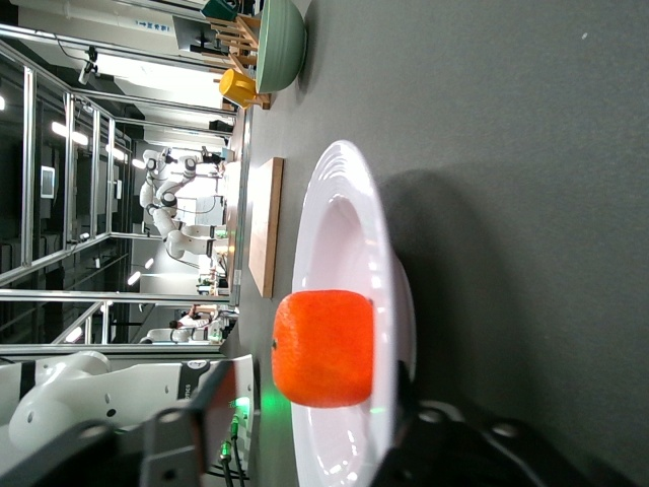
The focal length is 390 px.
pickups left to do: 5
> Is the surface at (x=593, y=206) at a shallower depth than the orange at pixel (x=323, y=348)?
yes
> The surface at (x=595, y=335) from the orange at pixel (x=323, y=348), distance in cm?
about 11.2 centimeters
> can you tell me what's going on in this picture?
a sideways view from a robot's gripper shows an orange on a white dish on a grey table, with white robot arms and metal frames in the background.
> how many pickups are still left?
5 pickups
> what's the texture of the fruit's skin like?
slightly bumpy and dimpled
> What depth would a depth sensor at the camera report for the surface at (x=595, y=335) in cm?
about 10.4 centimeters
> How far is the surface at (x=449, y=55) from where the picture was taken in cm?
about 18.4 centimeters
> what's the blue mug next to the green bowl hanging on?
the mug by the green bowl is actually yellow, not blue.
